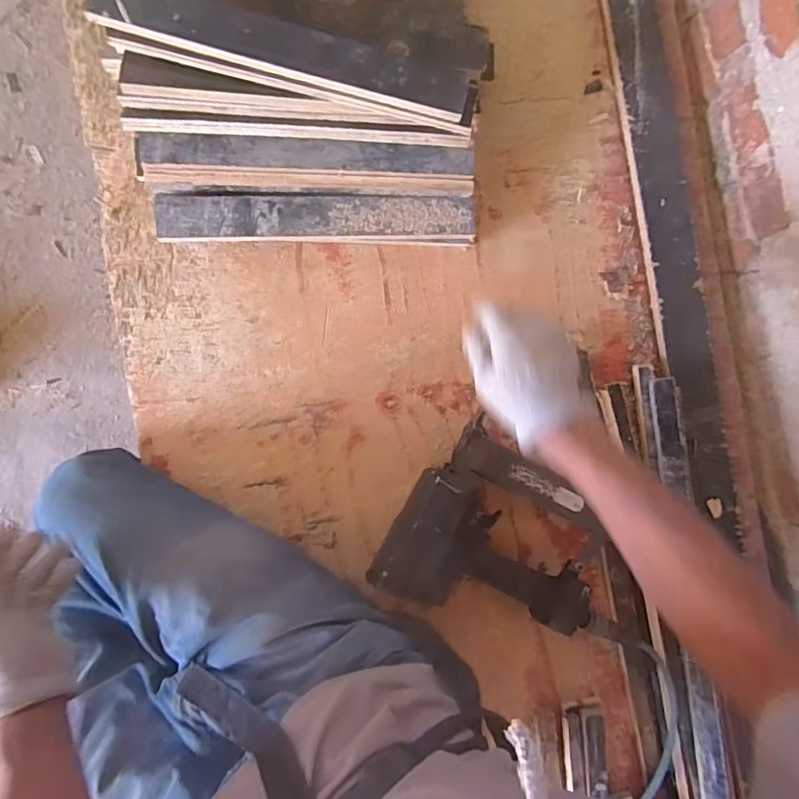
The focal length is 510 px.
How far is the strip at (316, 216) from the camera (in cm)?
60.6
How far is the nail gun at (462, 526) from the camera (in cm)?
63.3
